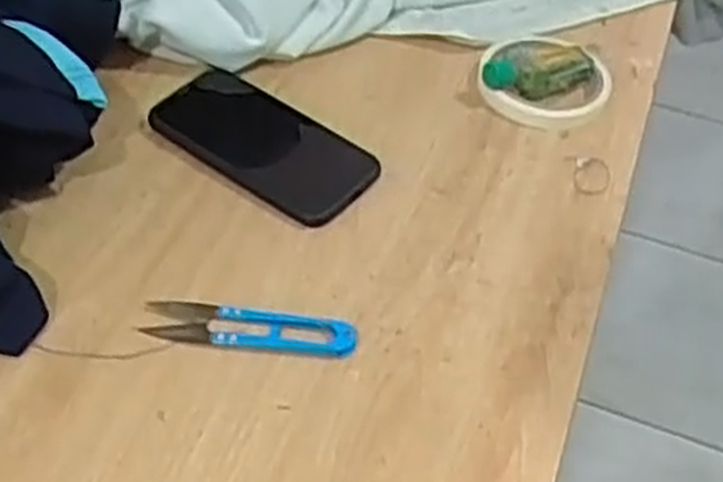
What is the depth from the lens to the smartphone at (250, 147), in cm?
66.7
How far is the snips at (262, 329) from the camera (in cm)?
56.4
